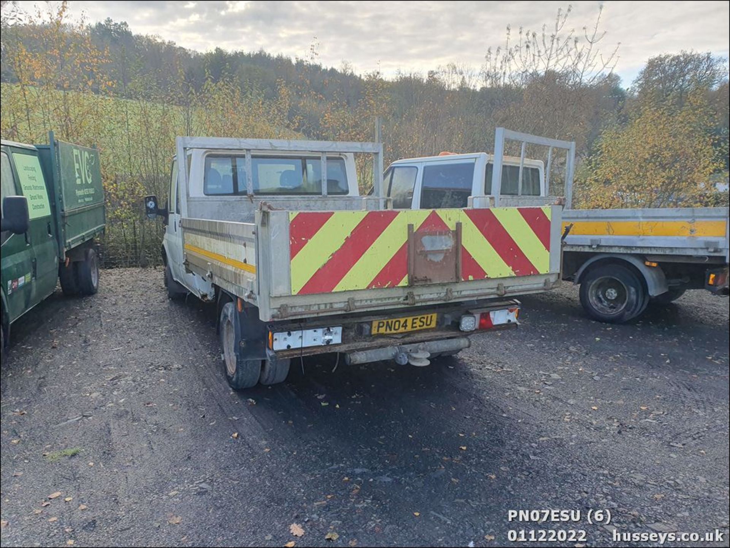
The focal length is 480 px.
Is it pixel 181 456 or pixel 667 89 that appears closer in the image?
pixel 181 456

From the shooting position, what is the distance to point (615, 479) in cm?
288

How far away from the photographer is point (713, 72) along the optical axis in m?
8.85

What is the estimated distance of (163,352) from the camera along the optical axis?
5.22 meters

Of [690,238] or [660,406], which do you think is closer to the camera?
[660,406]

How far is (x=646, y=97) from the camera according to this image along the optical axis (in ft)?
31.6

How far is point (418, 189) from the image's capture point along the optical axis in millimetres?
7508

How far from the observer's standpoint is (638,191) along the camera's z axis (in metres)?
9.78

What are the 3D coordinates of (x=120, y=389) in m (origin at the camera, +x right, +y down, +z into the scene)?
(-2.13, 1.00, 4.13)

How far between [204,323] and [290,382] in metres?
2.53

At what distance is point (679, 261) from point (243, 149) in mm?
5216

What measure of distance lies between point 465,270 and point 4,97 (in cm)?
1051

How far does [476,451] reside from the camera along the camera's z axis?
322 cm

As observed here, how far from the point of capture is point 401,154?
43.5ft

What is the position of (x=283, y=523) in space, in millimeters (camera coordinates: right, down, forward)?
(-426, 1302, 2480)

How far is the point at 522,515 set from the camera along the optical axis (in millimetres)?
2574

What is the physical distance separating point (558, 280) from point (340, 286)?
2037mm

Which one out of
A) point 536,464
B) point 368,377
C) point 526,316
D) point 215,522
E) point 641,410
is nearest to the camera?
point 215,522

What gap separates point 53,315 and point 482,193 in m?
6.39

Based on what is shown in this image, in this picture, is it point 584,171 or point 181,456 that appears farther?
point 584,171

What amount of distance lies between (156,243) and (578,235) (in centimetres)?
949

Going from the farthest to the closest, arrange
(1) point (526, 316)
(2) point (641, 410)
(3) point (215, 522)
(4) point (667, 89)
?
(4) point (667, 89)
(1) point (526, 316)
(2) point (641, 410)
(3) point (215, 522)

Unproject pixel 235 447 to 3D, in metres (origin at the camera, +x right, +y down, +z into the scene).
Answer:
(-0.89, 1.19, 3.27)
